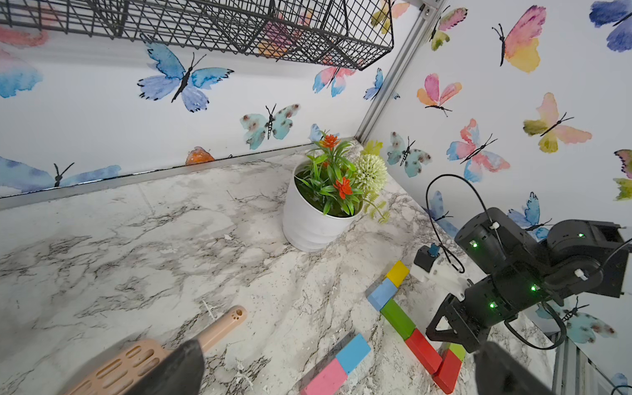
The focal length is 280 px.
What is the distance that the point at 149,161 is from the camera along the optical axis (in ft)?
1.67

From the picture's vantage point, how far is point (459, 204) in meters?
0.77

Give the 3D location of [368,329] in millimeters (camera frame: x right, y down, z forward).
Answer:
(87, 203, 456)

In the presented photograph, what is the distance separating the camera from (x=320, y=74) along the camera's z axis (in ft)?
2.07

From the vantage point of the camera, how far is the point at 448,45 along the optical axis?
694 mm

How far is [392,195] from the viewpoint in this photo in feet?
2.46

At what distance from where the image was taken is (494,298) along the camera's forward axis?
0.35m

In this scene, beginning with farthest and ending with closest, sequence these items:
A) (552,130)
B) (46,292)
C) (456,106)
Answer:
(456,106), (552,130), (46,292)

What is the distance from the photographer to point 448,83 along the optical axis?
2.347 ft

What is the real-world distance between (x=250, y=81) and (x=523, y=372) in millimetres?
546

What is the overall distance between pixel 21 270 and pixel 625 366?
1.10 metres

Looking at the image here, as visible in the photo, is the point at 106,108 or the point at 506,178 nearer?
the point at 106,108

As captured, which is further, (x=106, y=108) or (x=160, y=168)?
(x=160, y=168)

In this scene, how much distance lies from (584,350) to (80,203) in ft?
3.48

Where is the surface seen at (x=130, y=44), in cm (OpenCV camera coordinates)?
(-23.6, -18.4, 37.5)

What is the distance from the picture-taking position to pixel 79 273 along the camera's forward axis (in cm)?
35.9

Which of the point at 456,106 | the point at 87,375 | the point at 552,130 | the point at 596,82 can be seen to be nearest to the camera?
the point at 87,375

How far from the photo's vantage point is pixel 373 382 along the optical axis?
40.4cm

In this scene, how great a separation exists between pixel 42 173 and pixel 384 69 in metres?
0.75

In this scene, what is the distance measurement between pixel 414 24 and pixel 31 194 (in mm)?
840

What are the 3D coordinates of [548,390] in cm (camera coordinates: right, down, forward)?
(5.8, 4.5, 6.6)

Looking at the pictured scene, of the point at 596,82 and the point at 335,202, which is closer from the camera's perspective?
the point at 335,202

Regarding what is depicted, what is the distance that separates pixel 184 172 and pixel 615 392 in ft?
3.38
